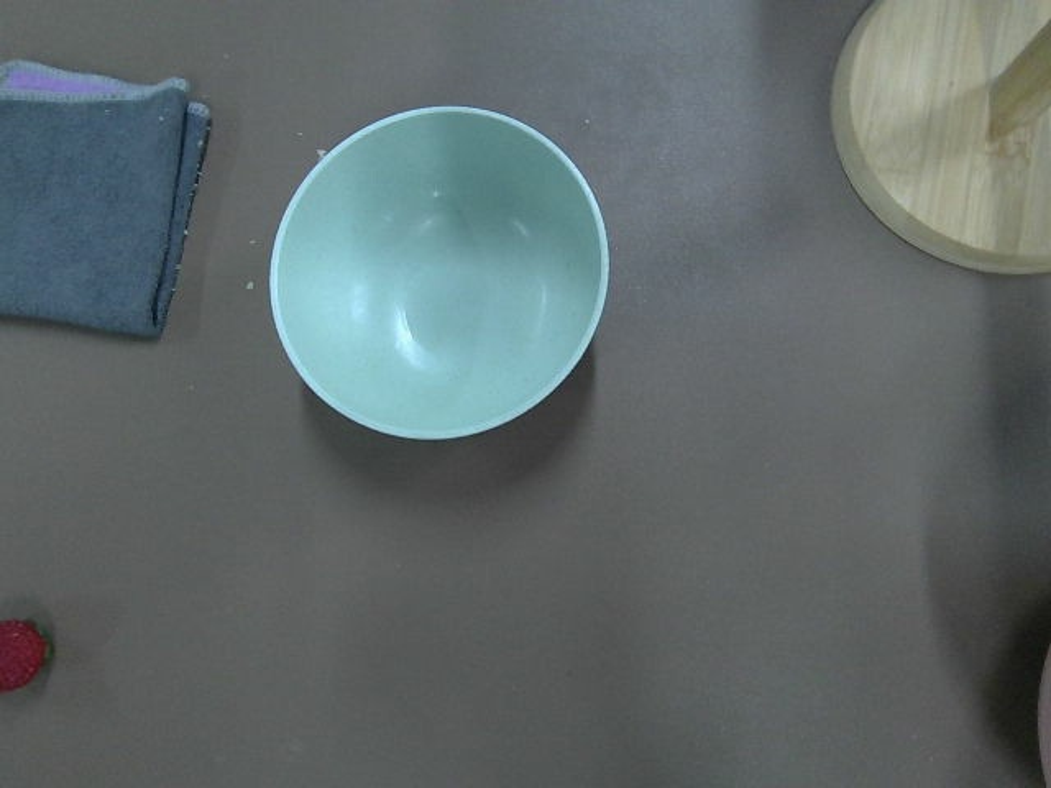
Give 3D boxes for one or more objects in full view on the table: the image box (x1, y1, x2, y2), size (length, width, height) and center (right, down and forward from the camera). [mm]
- light green bowl: [271, 107, 609, 438], [131, 129, 55], [-33, -46, 325] mm

